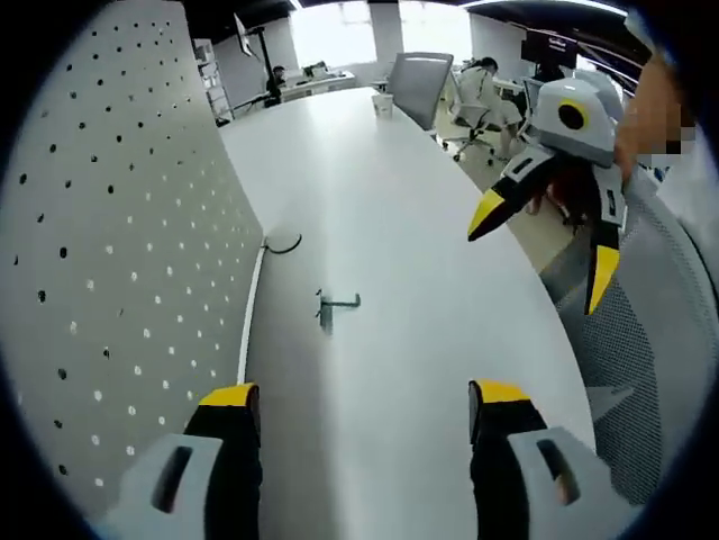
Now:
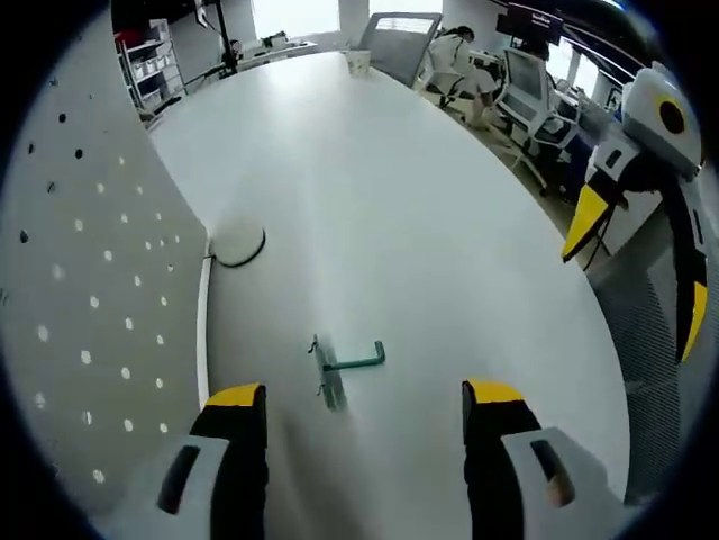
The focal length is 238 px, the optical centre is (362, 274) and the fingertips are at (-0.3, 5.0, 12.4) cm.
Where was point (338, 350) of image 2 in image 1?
[334, 297]
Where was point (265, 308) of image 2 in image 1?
[296, 277]
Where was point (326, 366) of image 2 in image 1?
[324, 302]
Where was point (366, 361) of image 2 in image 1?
[348, 303]
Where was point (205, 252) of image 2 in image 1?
[261, 244]
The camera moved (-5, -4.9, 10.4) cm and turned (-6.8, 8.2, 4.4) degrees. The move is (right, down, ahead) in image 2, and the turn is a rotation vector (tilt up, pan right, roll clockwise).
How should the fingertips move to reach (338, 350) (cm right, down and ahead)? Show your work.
Match in image 1: (334, 297)
Lens distortion: small
Corrected for the turn = (334, 297) rotated by (6.8, -8.2, -4.4) degrees = (300, 272)
Parallax in y = 272 - 350 = -78 px
Pixels from centre = 272 - 274 = -2 px
Depth = (focal length * move down - pixels from centre * move ahead) / parallax = (238 * (-4.9) - (-2) * 10.4) / (-78) = (-1166.2 - (-20.8)) / (-78) = -1145.4 / (-78) = 14.7 cm
Right of the camera = (x - centre x) * depth / focal length = (338 - 362) * 14.7 / 238 = -1.5 cm
Down from the camera = (y - centre y) * depth / focal length = (350 - 274) * 14.7 / 238 = 4.7 cm
Offset = (right, down, depth) - fingertips = (-1.5, 4.7, 14.7) - (-0.3, 5.0, 12.4) = (-1.2, -0.3, 2.3) cm
Between the fingers? no
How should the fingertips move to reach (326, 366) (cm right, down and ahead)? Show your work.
Match in image 1: (324, 302)
Lens distortion: small
Corrected for the turn = (324, 302) rotated by (6.8, -8.2, -4.4) degrees = (290, 278)
Parallax in y = 278 - 366 = -88 px
Pixels from centre = 278 - 274 = 4 px
Depth = (focal length * move down - pixels from centre * move ahead) / parallax = (238 * (-4.9) - 4 * 10.4) / (-88) = (-1166.2 - 41.6) / (-88) = -1207.8 / (-88) = 13.7 cm
Right of the camera ~ -2.2 cm
Down from the camera ~ 5.6 cm
Offset = (right, down, depth) - fingertips = (-2.2, 5.6, 13.7) - (-0.3, 5.0, 12.4) = (-1.9, 0.6, 1.3) cm
Between the fingers? maybe
